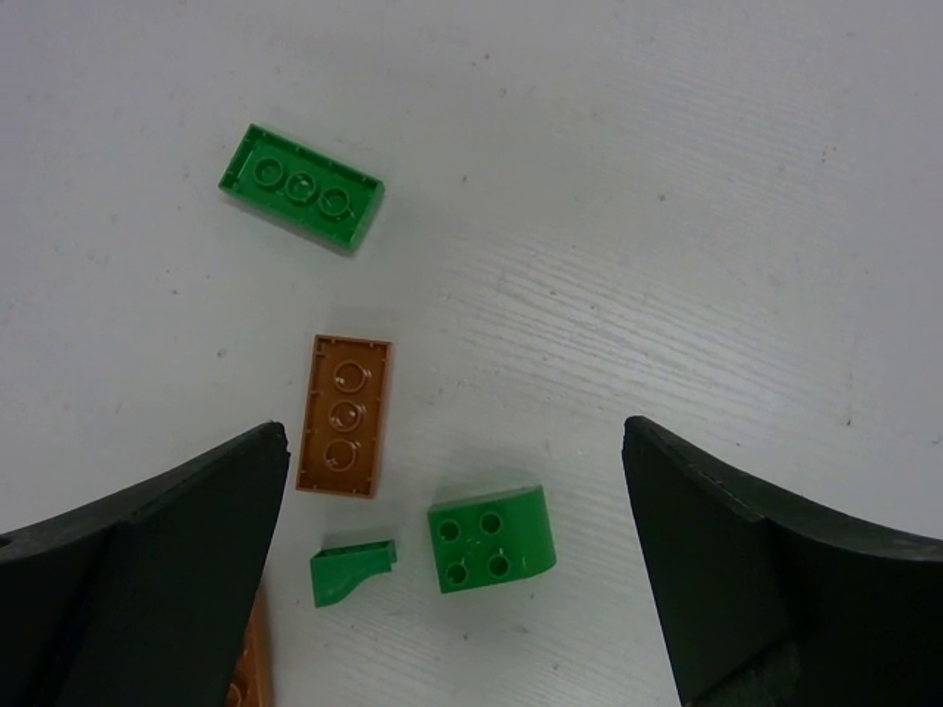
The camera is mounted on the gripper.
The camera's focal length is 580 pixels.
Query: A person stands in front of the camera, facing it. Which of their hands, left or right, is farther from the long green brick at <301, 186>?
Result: left
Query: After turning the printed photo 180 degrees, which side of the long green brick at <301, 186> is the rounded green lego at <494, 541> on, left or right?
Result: left
